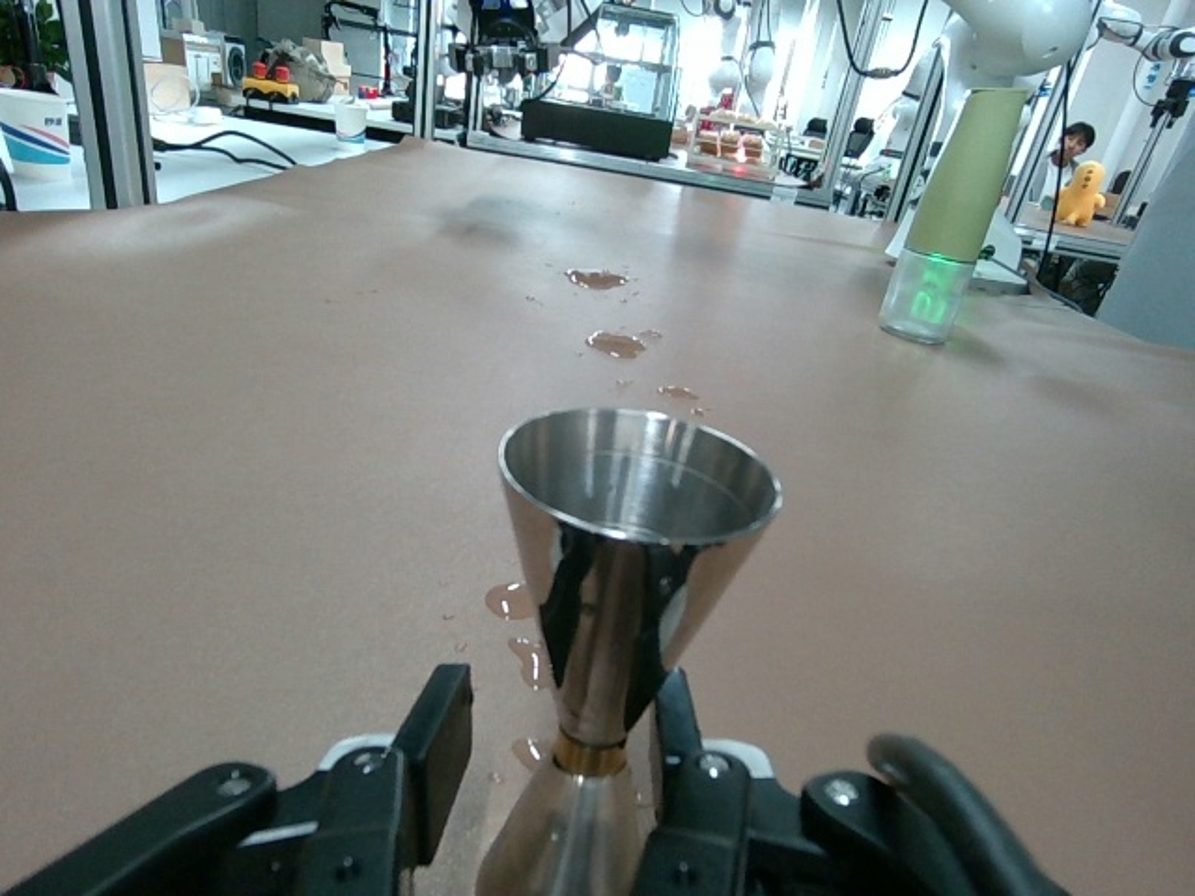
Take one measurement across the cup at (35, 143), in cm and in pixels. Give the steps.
Actual size ~ 8.7 cm
Edge pixels: (35, 92), (35, 176)
Apparent size = 176 - 92 = 84 px
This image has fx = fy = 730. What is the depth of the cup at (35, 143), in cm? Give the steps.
Depth = focal length * actual size / apparent size = 730 * 8.7 / 84 = 75.6 cm
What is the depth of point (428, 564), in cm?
28.0
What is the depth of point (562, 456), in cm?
13.2
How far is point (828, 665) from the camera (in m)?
0.27
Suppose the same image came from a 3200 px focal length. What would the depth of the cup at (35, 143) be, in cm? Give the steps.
Depth = focal length * actual size / apparent size = 3200 * 8.7 / 84 = 331.4 cm
